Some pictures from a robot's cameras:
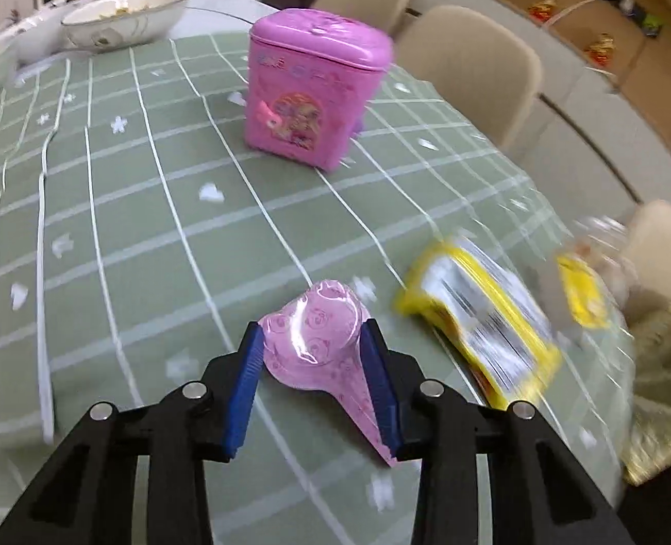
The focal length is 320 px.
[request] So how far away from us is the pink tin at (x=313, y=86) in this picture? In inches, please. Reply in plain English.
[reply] I'd say 5.9 inches.
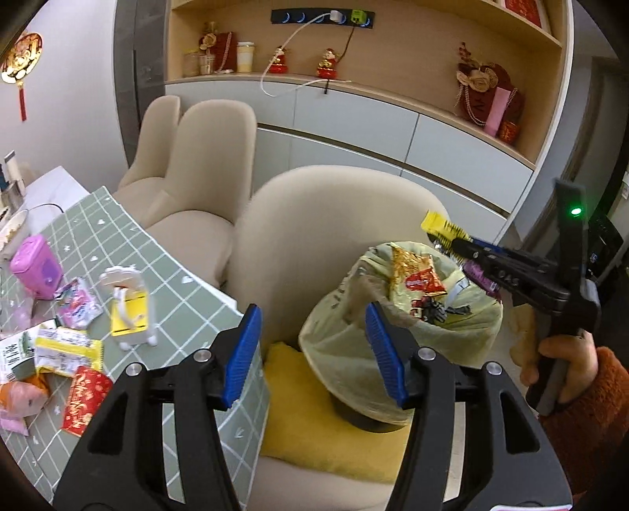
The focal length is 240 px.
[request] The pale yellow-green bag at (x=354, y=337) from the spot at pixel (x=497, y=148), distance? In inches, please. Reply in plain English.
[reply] Just about 27.5 inches.
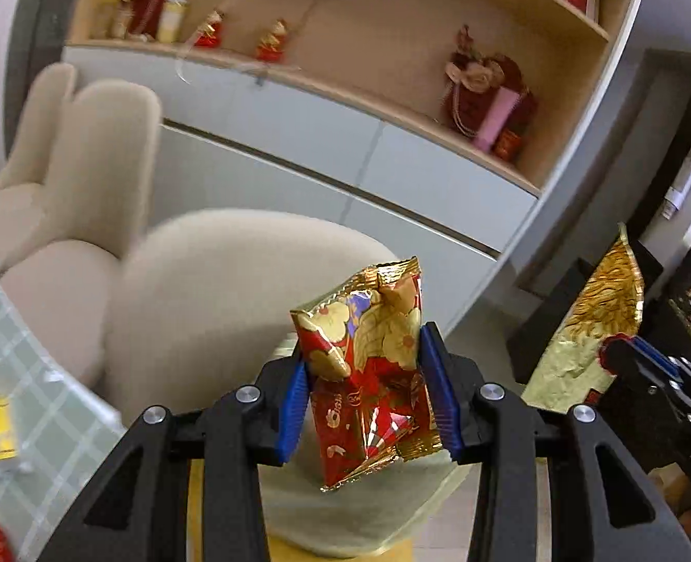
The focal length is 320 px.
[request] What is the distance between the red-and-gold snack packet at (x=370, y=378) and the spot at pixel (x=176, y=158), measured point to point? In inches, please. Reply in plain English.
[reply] Straight line: 35.6 inches.
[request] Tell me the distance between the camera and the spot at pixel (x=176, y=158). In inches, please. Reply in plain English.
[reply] I'd estimate 30.3 inches.
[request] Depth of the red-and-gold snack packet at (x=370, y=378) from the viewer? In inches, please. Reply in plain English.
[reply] About 4.5 inches from the camera.
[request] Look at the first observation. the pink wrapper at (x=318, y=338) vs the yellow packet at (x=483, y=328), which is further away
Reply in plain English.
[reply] The yellow packet is the farther one.
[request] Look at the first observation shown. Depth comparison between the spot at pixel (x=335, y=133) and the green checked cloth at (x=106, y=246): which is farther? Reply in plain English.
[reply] Probably the spot at pixel (x=335, y=133).
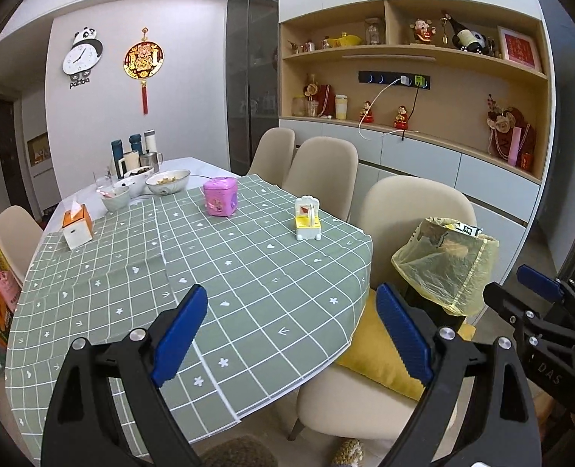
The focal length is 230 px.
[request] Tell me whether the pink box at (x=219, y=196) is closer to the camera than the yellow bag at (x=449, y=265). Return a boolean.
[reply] False
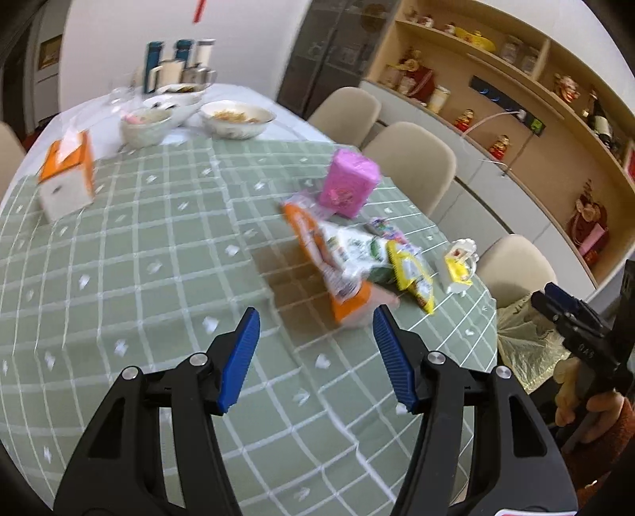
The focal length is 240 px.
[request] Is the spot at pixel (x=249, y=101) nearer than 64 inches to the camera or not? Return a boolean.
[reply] True
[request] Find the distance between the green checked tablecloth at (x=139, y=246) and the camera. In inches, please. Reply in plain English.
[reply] The green checked tablecloth at (x=139, y=246) sits about 9.6 inches away.
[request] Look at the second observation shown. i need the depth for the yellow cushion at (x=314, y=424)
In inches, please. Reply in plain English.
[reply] Approximately 14.0 inches.
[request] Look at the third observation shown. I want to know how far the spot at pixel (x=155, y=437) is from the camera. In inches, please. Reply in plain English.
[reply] I'd say 2.4 inches.
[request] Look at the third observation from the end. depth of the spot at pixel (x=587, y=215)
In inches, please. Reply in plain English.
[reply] 76.2 inches, roughly.
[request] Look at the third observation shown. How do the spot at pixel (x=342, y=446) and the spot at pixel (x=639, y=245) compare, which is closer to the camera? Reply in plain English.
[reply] The spot at pixel (x=342, y=446), it seems.
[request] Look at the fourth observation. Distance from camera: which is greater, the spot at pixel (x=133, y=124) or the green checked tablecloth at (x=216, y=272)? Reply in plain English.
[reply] It would be the spot at pixel (x=133, y=124).
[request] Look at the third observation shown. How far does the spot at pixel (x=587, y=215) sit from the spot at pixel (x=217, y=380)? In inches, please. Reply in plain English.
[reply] About 105.0 inches apart.
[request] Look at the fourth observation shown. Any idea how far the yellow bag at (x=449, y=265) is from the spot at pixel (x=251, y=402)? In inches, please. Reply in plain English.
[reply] roughly 17.6 inches
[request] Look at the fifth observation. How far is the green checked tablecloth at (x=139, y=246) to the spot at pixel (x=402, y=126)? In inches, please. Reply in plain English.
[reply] 42.0 inches or so.
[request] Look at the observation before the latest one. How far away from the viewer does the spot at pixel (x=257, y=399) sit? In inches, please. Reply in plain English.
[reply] 9.0 inches, roughly.
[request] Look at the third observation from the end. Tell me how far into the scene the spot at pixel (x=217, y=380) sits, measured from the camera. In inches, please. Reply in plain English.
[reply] The depth is 13.4 inches.
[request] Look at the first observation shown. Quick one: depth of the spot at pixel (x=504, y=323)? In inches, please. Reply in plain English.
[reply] About 6.3 inches from the camera.
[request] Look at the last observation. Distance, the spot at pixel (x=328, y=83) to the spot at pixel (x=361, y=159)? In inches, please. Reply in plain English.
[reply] Around 55.9 inches.
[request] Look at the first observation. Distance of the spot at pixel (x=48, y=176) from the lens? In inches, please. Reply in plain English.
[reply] About 5.6 inches.
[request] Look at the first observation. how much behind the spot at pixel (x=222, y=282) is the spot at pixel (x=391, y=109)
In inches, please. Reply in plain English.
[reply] Roughly 5.3 inches.
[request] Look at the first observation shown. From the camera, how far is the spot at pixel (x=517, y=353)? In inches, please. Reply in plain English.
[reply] Its depth is about 6.2 inches.
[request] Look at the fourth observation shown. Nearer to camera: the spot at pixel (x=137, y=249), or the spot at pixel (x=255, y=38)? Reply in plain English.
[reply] I'd say the spot at pixel (x=137, y=249).
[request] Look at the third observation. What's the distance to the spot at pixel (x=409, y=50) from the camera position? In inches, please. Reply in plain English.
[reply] I'd say 29.2 inches.
